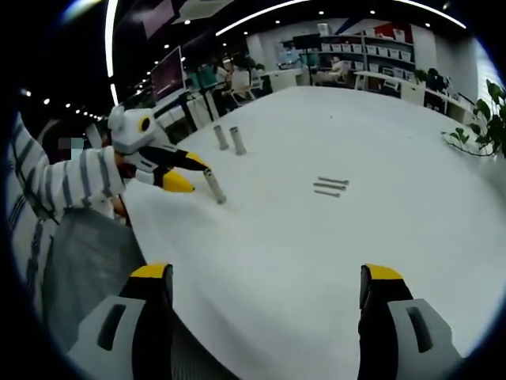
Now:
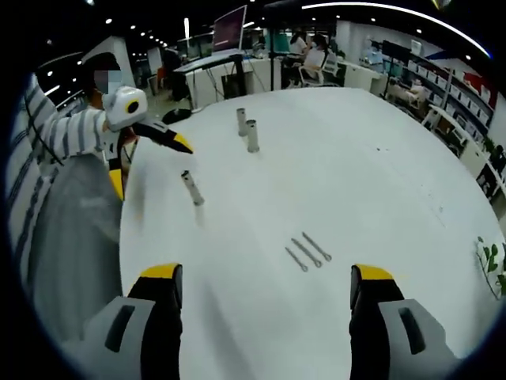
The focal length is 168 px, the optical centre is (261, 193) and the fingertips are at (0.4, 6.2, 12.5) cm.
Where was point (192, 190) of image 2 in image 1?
[214, 188]
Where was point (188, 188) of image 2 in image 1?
[210, 186]
